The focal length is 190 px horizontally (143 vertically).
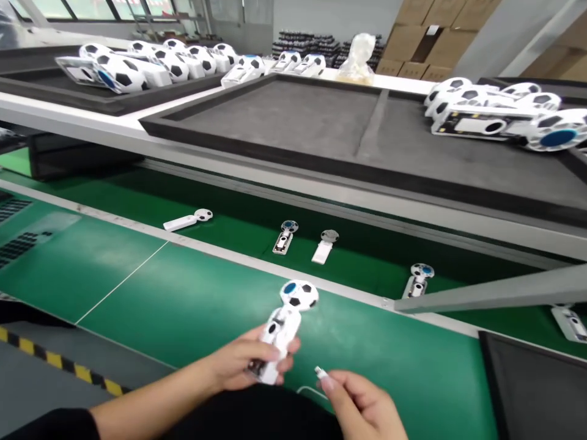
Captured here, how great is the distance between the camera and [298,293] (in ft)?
1.043

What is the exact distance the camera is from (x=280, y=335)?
0.274 metres

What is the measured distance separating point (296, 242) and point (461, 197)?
0.595 metres

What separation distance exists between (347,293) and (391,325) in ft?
0.503

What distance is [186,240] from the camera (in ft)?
2.288

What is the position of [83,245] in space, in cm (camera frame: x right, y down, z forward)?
(-75.2, 12.3, 66.7)

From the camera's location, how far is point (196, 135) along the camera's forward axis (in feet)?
0.752

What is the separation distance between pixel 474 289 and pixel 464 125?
370 mm

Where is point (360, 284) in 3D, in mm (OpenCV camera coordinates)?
(223, 285, 641)

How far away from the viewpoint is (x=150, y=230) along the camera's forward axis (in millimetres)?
709

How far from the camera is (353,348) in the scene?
1.686 feet

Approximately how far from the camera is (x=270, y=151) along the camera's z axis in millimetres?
216

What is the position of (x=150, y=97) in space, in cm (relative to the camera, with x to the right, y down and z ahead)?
(-23.4, -26.7, 31.0)

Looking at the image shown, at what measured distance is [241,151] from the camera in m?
0.229

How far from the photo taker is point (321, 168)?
0.217 m
